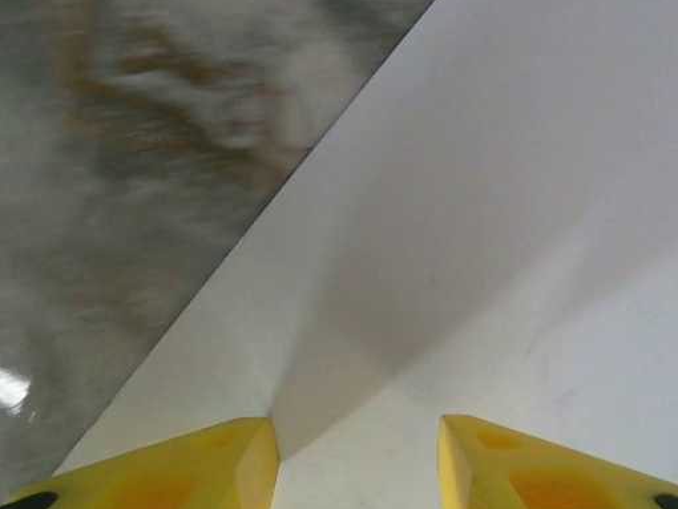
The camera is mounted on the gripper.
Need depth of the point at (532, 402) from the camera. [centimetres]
10.6 cm

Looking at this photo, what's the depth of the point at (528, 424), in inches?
4.3 in

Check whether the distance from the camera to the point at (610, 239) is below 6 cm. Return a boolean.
false

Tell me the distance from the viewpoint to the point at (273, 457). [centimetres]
9.6 cm

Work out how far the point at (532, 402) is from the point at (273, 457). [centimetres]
5.3 cm

